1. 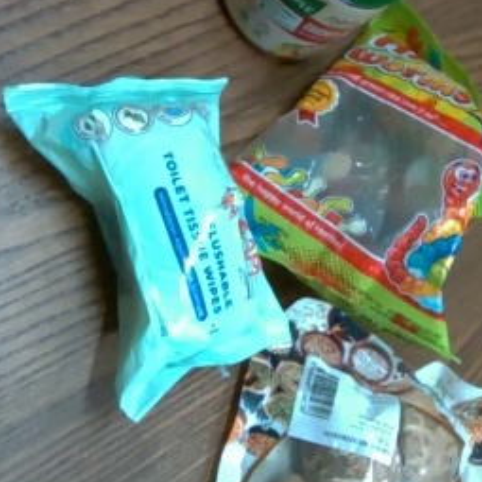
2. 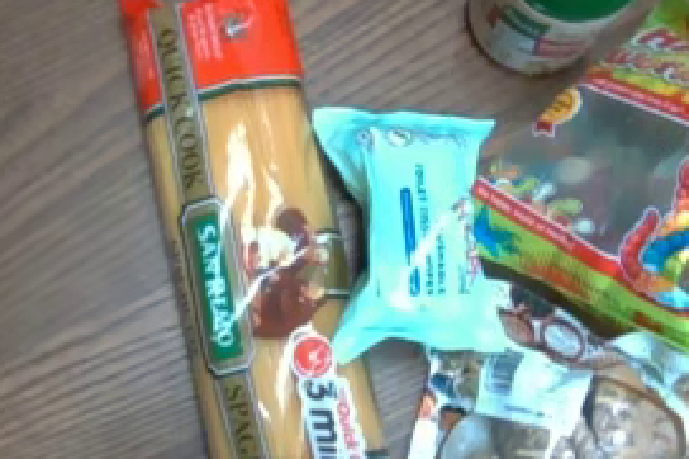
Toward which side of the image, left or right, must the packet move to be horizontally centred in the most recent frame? Left.
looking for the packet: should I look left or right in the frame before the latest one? Left.
